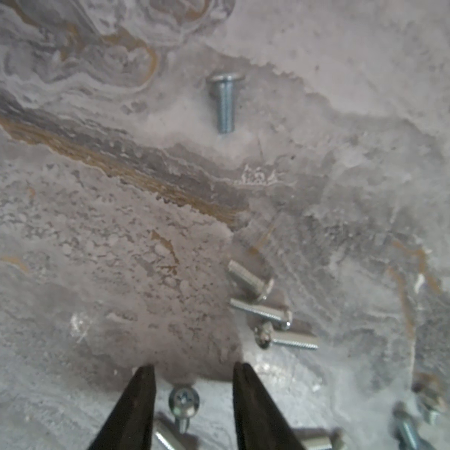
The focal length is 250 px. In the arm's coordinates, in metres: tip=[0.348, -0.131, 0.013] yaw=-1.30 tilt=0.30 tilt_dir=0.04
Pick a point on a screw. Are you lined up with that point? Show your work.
Screw: pixel (221, 80)
Where the gripper would land: (193, 371)
Error right in the picture ~ 0.007 m
Error up in the picture ~ 0.093 m
Picture right, in the arm's axes = (cos(yaw), sin(yaw)) = (cos(-1.30), sin(-1.30)) = (0.267, -0.964)
Picture up, in the arm's axes = (-sin(yaw), cos(yaw)) = (0.964, 0.267)
Move = error right * picture right + error up * picture up = 0.007 * (0.267, -0.964) + 0.093 * (0.964, 0.267) = (0.092, 0.018) m
New position = tip + move = (0.348, -0.131) + (0.092, 0.018) = (0.440, -0.113) m
Distance to move = sqrt(0.092**2 + 0.018**2) = 0.094 m
Lined up (within 0.02 m)? 0.094 >= 0.02, so no
